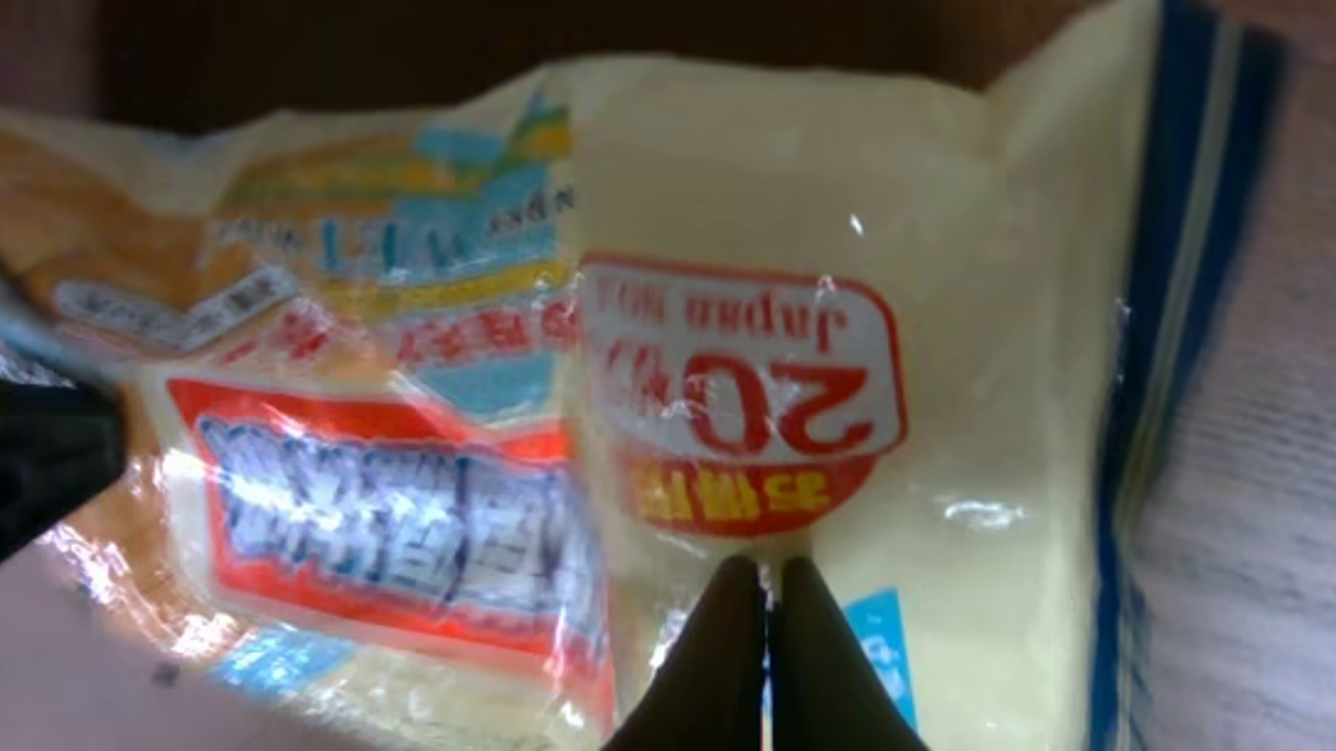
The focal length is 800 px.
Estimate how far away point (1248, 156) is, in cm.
10.0
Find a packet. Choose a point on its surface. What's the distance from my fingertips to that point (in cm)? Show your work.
Where the fingertips would meet: pixel (761, 598), depth ≈ 9.5 cm
Packet: pixel (658, 316), depth ≈ 10.8 cm
Forward = object depth - fingertip depth = 10.8 - 9.5 = 1.3 cm
Right of the fingertips ≈ -1.4 cm
Down from the fingertips ≈ -3.3 cm
Total distance = √(forward² + right² + down²) = √(1.3² + (-1.4)² + (-3.3)²) = 3.8 cm
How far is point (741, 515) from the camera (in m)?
0.11
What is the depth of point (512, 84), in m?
0.12
